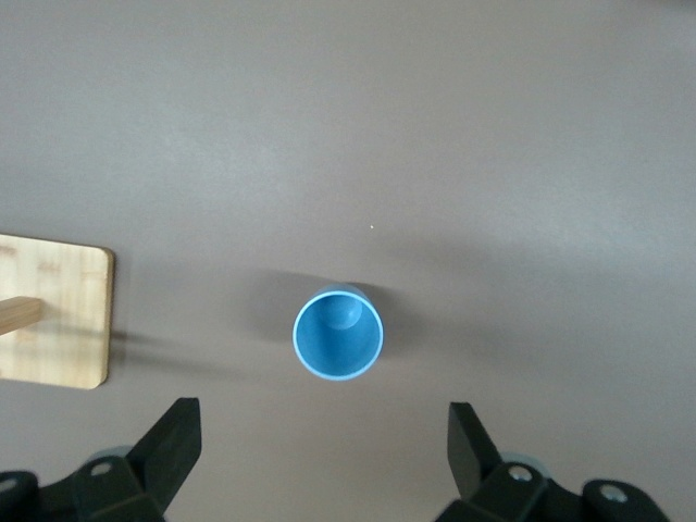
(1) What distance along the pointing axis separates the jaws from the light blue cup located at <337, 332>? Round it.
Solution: around 12 inches
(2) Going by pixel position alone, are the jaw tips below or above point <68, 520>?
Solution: above
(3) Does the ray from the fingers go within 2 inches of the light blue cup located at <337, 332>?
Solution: yes
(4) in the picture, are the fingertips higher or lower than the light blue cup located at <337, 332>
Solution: lower
